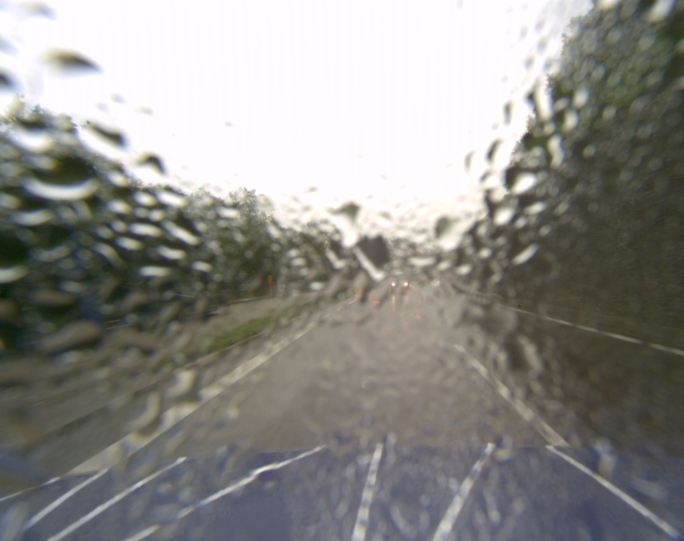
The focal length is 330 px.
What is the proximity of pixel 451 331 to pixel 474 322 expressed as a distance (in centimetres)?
206

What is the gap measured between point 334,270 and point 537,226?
5146cm

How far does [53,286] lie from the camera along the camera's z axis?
879cm

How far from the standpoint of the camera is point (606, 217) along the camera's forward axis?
11.0 m

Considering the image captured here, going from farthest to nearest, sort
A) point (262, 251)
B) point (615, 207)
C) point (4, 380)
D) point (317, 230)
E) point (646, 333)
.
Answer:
point (317, 230) > point (262, 251) > point (615, 207) > point (646, 333) > point (4, 380)

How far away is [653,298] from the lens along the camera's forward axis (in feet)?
26.2

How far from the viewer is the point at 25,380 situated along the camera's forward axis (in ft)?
22.3

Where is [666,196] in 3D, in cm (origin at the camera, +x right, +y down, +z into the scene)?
(928, -211, 843)

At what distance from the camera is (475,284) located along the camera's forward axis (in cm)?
3084

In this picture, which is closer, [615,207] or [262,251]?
[615,207]

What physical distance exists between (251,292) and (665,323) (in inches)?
993

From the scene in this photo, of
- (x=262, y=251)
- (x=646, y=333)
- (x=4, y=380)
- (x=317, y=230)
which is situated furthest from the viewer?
(x=317, y=230)

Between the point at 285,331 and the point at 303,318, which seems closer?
the point at 285,331

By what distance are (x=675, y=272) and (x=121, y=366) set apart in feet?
43.1

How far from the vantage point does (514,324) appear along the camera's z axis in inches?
400

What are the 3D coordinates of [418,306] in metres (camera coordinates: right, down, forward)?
(4.17, 1.93, 17.15)

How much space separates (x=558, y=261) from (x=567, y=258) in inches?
33.7

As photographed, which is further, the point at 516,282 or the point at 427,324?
the point at 516,282

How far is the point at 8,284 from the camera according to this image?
7.83 m

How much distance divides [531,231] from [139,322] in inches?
756

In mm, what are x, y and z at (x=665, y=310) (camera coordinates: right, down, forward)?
(8278, 1012, 7480)

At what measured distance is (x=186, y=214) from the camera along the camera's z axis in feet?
92.3

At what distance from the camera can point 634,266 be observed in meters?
8.94
